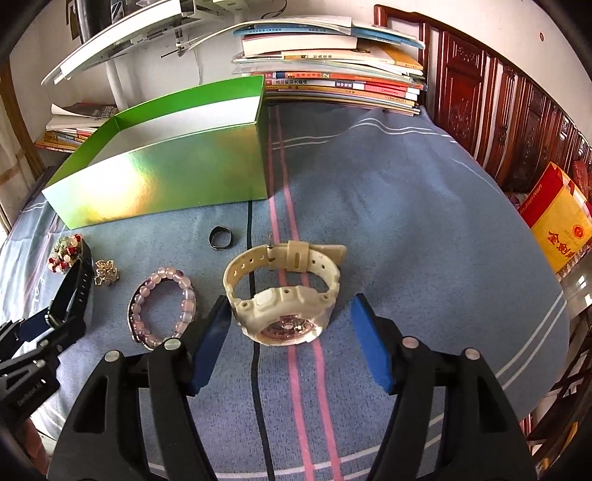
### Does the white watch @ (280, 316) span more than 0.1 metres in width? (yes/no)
no

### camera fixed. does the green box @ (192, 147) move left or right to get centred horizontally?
right

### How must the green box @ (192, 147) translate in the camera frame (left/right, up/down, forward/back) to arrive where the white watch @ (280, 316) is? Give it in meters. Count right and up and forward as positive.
(+0.067, -0.101, -0.044)

